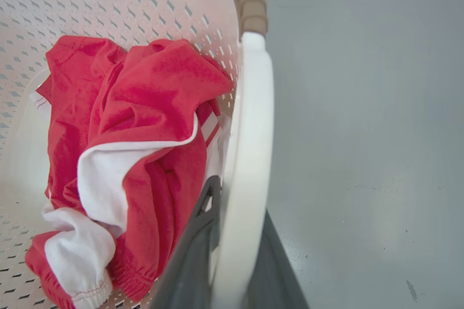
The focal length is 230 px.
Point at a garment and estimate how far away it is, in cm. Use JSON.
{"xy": [130, 103], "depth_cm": 11.4}
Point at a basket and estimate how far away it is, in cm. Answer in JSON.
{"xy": [2, 16], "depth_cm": 16.7}
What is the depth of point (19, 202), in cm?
20.8
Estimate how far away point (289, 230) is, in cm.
19.9
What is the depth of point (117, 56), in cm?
17.6
